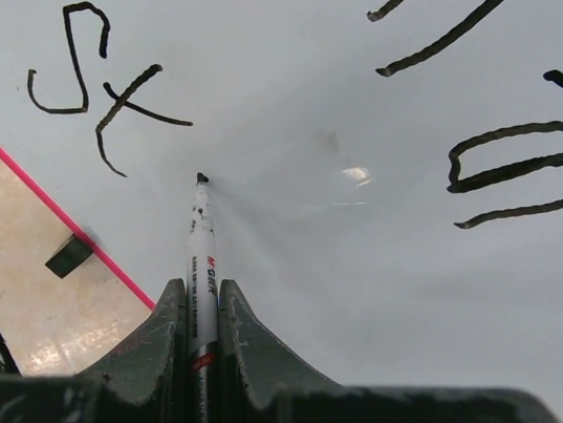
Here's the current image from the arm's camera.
1. The point at [547, 191] — depth?
It's about 14.3 centimeters away.
2. The white marker at [202, 242] — depth?
It's about 15.1 centimeters away.
3. The point at [374, 62] — depth?
It's about 13.8 centimeters away.
4. The point at [104, 91] — depth?
It's about 17.7 centimeters away.
